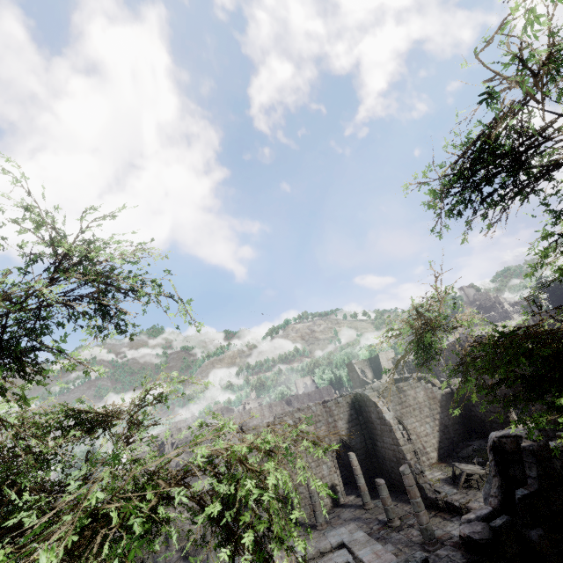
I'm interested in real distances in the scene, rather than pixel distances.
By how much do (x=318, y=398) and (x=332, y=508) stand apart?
50492 millimetres

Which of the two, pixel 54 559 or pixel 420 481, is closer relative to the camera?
pixel 54 559

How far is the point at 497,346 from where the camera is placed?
3.04 meters

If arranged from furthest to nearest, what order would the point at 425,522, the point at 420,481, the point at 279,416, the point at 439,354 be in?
the point at 279,416 → the point at 420,481 → the point at 425,522 → the point at 439,354

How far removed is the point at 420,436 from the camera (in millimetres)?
24406

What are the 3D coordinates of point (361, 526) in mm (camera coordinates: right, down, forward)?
(4861, 14795, 17000)

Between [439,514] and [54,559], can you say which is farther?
[439,514]

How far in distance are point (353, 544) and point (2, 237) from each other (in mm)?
19718

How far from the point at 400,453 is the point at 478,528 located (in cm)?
1615

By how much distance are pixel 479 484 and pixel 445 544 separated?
668 cm

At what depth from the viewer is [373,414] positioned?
72.4 ft

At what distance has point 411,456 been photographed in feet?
61.2

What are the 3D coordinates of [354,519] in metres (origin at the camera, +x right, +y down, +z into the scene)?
(4.73, 15.33, 18.14)

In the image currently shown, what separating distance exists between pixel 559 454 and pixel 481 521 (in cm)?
709

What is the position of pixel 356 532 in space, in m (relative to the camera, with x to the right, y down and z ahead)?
(4.22, 14.10, 15.80)

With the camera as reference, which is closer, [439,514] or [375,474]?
[439,514]

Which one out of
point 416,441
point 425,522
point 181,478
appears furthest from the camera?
point 416,441

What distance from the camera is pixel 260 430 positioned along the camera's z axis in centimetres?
2259

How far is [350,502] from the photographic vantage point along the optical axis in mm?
20984

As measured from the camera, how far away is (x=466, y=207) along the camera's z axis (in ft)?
9.83

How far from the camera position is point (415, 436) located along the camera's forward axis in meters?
24.3

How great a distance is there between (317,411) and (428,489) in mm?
9155

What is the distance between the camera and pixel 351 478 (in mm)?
23500
